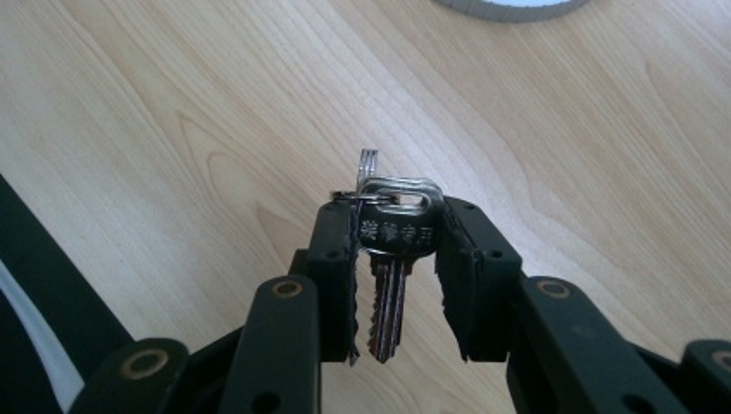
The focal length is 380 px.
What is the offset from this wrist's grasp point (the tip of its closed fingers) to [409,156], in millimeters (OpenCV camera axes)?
(17, -36, 106)

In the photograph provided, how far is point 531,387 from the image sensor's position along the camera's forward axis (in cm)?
6.6

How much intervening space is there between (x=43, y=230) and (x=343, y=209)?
0.703 ft

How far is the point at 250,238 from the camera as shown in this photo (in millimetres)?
214

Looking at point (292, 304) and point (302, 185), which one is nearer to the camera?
point (292, 304)

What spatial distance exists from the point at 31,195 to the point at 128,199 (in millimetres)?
56

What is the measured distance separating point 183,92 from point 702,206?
312mm

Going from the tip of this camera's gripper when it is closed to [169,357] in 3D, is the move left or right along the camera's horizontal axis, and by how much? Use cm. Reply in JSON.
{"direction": "left", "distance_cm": 3.8}

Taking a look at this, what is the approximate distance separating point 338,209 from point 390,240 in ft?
0.058

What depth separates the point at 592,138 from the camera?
0.220 meters

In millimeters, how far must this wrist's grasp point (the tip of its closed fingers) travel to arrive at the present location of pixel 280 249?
118

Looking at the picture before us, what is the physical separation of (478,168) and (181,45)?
189mm

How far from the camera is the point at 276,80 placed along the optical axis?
219mm

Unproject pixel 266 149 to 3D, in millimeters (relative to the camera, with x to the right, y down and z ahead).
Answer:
(-57, -33, 217)

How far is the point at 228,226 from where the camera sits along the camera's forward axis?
21.5cm

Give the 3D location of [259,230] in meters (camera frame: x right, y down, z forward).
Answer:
(-0.060, 0.014, 0.215)

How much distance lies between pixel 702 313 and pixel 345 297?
24.7cm

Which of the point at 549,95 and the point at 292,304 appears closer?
the point at 292,304

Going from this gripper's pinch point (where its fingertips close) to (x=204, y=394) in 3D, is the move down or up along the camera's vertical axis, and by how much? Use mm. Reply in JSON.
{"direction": "down", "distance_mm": 24}

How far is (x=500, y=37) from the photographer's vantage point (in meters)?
0.223

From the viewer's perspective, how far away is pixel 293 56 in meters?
0.220

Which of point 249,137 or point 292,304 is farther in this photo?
point 249,137

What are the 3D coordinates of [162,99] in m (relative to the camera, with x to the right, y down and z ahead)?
(-0.118, -0.063, 0.218)

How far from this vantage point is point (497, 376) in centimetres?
21.2

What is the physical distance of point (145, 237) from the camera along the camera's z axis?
0.214 meters
